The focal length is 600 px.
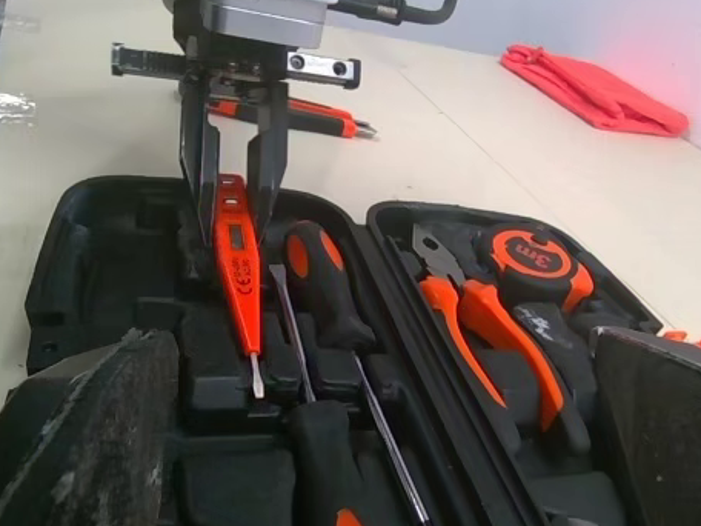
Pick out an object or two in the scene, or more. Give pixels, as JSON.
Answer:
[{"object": "loose screwdriver", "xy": [299, 111]}]

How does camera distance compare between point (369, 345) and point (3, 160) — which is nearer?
point (369, 345)

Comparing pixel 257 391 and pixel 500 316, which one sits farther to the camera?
pixel 500 316

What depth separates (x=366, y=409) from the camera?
0.235 m

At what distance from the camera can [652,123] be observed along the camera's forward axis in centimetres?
74.8

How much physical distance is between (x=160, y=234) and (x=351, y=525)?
173mm

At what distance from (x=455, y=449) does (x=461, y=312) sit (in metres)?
0.101

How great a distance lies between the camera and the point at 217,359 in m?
0.229

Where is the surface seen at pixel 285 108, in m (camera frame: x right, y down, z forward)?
(-0.030, -0.069, 0.278)

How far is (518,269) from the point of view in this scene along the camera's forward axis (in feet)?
1.080

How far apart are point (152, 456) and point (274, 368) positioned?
149mm

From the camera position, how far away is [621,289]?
342mm

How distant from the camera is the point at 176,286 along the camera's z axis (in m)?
0.271

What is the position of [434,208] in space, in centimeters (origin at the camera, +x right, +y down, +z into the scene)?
(4.9, -3.1, 36.5)

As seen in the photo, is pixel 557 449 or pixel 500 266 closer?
pixel 557 449

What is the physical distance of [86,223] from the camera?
0.921 ft

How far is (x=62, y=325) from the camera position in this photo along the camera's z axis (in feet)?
0.720

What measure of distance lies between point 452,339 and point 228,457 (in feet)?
0.379
